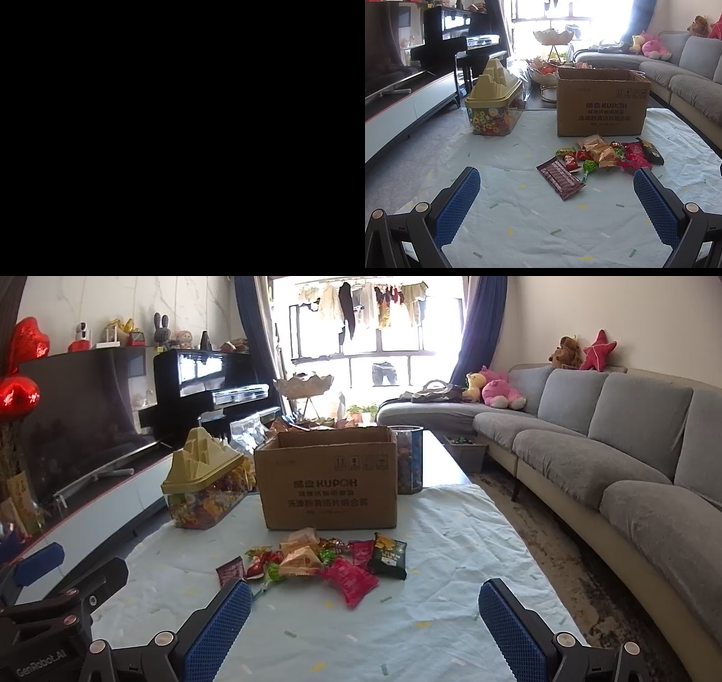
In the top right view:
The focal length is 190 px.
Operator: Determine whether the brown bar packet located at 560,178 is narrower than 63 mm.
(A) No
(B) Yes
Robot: (B)
